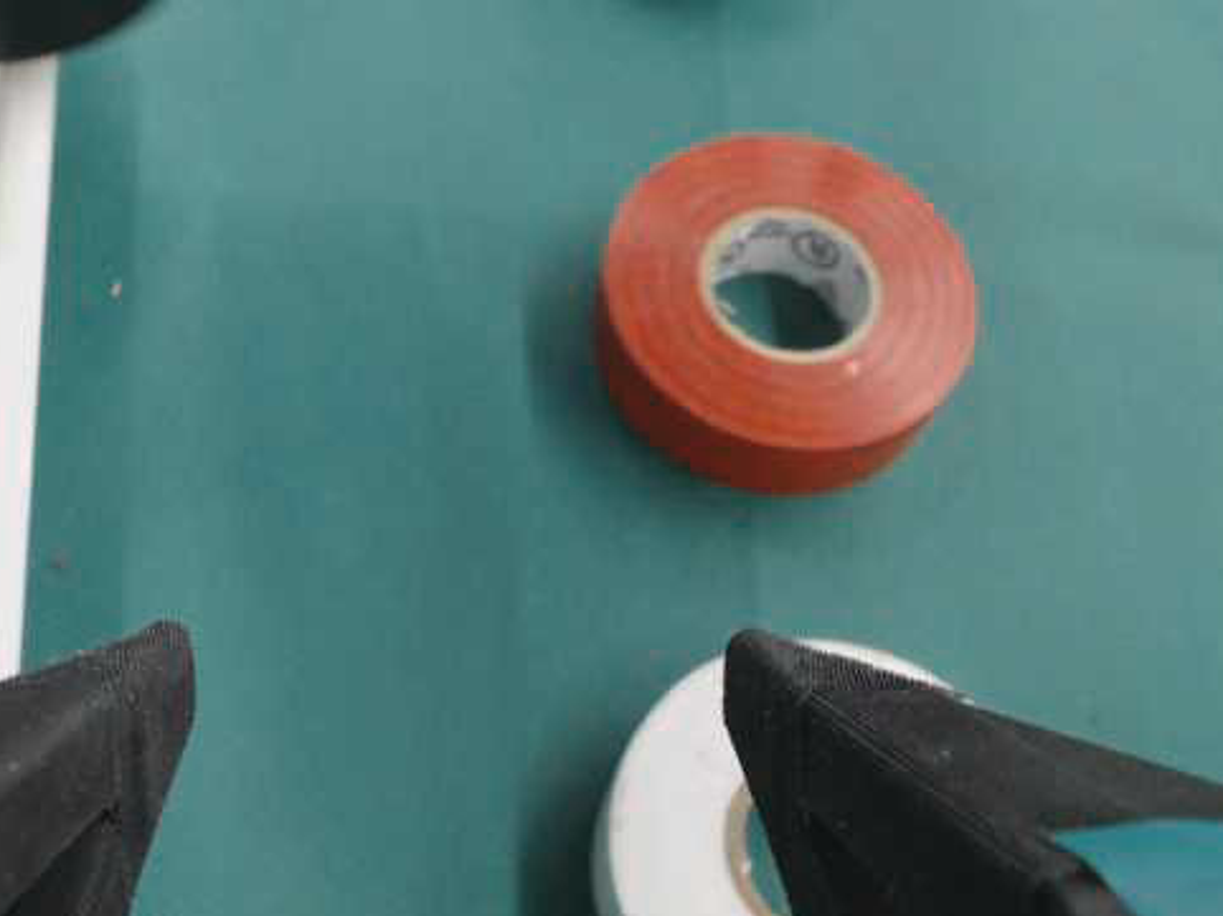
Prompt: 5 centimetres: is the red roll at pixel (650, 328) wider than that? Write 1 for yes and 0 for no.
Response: 1

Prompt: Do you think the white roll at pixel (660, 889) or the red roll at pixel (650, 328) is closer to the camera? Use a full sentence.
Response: Of the red roll at pixel (650, 328) and the white roll at pixel (660, 889), the one nearer the lens is the white roll.

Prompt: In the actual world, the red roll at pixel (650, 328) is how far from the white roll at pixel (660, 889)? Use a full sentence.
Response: Taking depth into account, the red roll at pixel (650, 328) and the white roll at pixel (660, 889) are 11.0 centimetres apart.

